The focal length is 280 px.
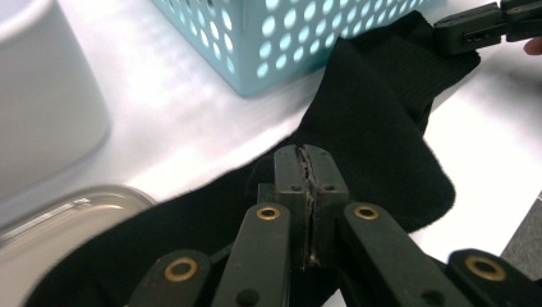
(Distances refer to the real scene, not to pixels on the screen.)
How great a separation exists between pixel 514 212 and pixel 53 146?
25.1 cm

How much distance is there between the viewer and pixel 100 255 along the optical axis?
0.097m

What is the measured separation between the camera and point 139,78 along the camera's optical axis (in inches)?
7.37

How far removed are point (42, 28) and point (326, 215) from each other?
0.116 meters

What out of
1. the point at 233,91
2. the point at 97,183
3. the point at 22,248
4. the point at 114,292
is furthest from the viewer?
the point at 233,91

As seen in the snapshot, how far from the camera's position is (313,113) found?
0.173m

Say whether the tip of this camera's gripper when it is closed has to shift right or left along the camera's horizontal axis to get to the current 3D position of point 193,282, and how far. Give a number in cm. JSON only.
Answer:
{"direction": "left", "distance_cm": 2.5}

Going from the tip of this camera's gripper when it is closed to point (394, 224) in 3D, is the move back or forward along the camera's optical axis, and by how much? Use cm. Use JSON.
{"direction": "back", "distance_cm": 4.5}

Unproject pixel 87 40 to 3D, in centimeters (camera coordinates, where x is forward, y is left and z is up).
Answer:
(20.2, 13.5, 8.3)

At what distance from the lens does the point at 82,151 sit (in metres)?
0.144

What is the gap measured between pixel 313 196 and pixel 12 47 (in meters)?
0.109

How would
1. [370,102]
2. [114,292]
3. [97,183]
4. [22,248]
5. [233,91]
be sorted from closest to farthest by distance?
1. [114,292]
2. [22,248]
3. [97,183]
4. [370,102]
5. [233,91]

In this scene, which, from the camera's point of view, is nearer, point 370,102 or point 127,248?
point 127,248

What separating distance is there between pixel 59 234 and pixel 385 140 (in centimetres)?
17.1

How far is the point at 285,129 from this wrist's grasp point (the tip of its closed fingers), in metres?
0.068

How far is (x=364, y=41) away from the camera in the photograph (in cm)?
20.9

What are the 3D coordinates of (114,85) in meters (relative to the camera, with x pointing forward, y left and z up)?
(0.182, 0.104, 0.045)

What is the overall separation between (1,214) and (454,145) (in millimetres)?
259

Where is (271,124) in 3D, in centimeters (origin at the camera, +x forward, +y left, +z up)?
(17.8, 0.0, 1.9)

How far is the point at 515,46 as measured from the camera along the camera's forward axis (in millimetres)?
255

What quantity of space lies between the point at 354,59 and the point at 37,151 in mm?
177

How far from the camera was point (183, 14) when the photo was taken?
0.620ft

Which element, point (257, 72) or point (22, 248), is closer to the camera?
point (22, 248)

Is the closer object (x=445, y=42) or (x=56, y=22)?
(x=56, y=22)

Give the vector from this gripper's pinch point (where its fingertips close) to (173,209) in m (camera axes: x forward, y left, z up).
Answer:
(0.008, 0.053, -0.022)

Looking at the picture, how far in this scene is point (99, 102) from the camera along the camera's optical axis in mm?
147

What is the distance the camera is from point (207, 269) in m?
0.057
